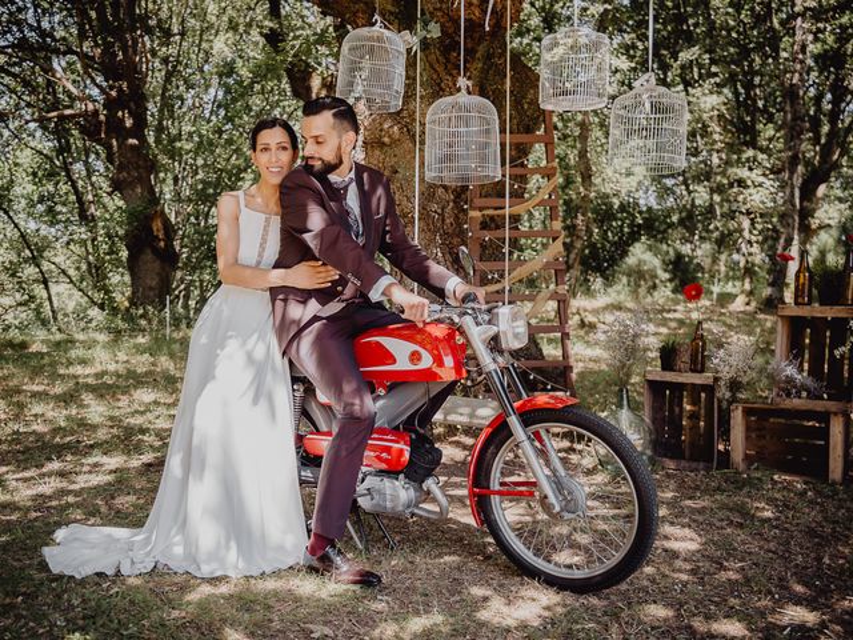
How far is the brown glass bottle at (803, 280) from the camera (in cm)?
493.8
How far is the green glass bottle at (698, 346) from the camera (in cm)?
506.6
